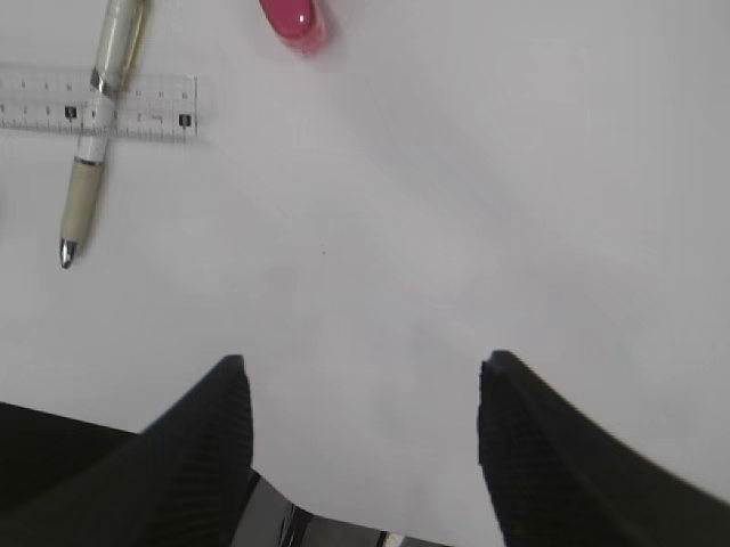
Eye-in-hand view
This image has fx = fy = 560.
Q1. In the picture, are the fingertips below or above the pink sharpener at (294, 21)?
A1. Below

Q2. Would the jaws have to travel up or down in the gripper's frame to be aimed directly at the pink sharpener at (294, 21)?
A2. Up

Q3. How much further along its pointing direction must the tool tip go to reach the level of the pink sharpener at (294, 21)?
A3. 130 mm

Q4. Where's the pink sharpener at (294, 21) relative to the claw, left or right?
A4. Left

